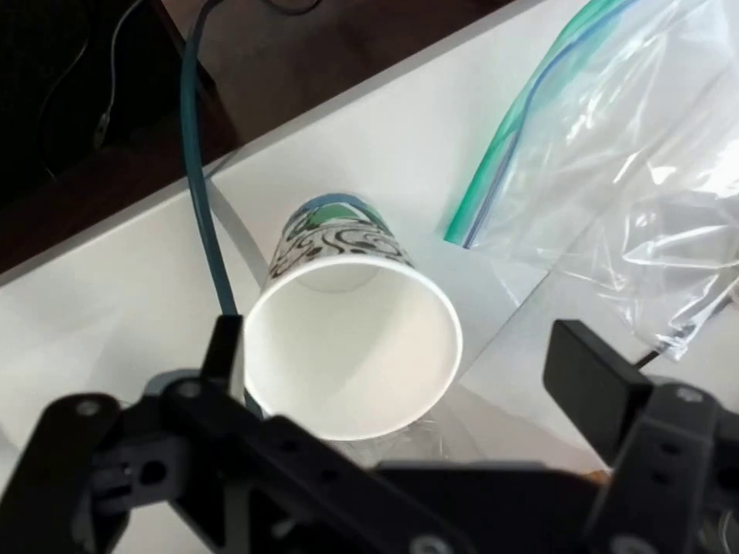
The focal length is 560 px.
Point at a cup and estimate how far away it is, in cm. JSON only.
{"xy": [354, 329], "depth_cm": 29.6}
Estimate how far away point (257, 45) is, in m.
1.071
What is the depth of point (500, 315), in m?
0.340
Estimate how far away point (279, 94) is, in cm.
109.5
